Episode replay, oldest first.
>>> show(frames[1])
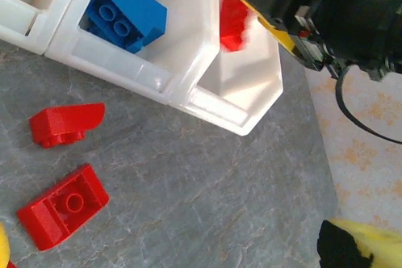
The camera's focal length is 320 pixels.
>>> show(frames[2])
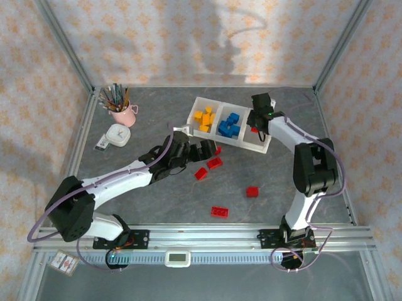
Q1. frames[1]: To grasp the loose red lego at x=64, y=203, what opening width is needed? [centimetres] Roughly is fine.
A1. 3 centimeters wide.

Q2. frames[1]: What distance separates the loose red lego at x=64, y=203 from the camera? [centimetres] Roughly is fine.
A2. Around 22 centimeters.

